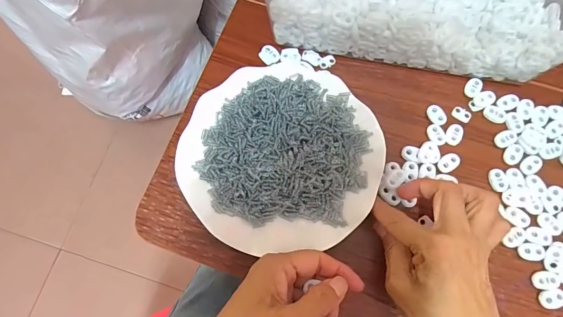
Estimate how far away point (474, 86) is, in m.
0.357
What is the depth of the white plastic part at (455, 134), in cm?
34.2
